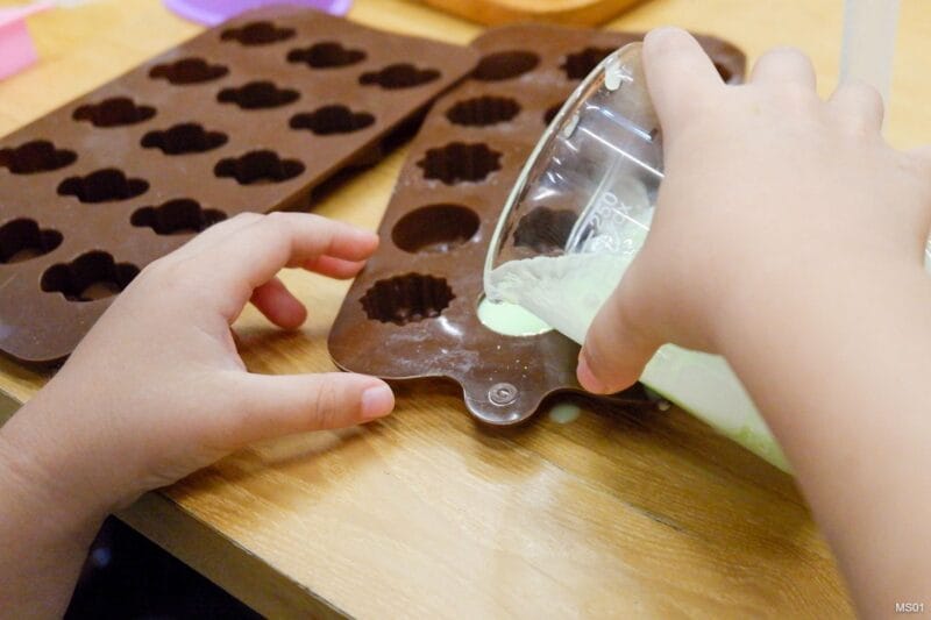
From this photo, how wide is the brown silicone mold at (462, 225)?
11.4 cm
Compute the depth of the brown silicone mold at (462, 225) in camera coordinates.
50.8 cm
